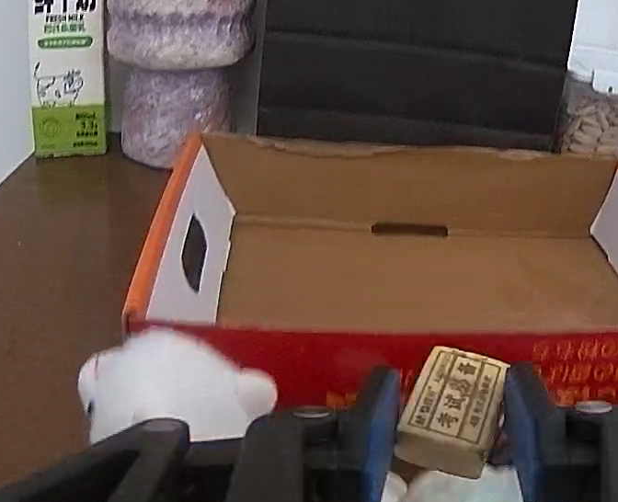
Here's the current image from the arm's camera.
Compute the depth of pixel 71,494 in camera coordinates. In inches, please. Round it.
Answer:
3 inches.
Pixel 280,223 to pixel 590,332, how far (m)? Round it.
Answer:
0.27 metres.
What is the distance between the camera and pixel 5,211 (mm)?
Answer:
520 millimetres.
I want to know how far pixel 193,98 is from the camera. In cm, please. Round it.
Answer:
58 centimetres.
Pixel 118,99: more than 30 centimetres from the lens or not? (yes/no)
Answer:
Yes.
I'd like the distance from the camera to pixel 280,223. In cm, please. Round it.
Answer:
51 centimetres.
